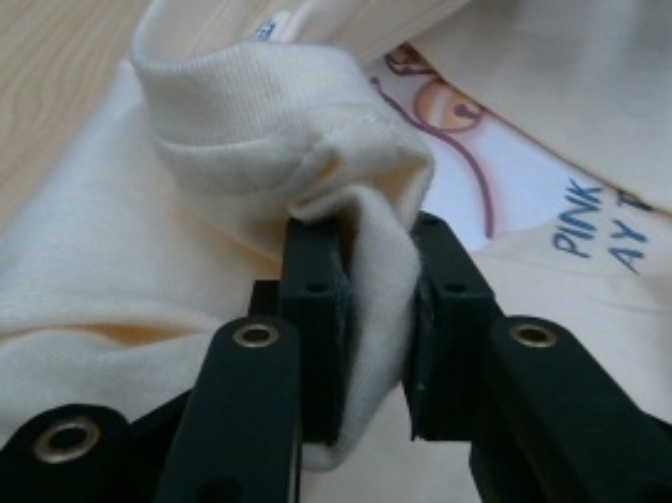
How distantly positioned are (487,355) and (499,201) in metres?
0.108

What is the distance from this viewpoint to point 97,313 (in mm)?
108

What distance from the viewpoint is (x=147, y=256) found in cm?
12.7

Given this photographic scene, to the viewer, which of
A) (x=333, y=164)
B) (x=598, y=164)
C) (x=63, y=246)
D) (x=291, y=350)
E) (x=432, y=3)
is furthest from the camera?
(x=598, y=164)

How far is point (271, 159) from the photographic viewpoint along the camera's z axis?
0.099 metres

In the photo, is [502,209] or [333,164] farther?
[502,209]

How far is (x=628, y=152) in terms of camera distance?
0.182 meters

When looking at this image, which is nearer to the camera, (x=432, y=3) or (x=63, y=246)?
(x=63, y=246)

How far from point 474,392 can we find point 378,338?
0.017 meters

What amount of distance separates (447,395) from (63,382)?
0.231 feet

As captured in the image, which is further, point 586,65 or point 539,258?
point 586,65

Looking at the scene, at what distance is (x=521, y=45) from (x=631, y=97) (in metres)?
0.042

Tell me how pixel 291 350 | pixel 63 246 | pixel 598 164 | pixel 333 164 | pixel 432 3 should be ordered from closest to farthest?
pixel 291 350 → pixel 333 164 → pixel 63 246 → pixel 432 3 → pixel 598 164

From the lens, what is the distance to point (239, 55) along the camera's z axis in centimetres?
9.8

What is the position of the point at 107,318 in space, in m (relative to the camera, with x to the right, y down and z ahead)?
(-0.047, 0.014, 0.109)

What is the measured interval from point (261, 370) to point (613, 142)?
0.163m

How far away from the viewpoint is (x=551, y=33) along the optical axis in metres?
0.204

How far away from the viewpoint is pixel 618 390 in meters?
0.064

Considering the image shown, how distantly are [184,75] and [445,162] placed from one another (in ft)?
0.334

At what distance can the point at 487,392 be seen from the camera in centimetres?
7.6

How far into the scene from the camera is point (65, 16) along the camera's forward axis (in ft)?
0.664

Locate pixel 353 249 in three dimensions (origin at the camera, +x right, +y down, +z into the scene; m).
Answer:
(0.003, 0.000, 0.097)

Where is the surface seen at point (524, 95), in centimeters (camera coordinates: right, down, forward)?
(6.6, -5.5, 19.1)
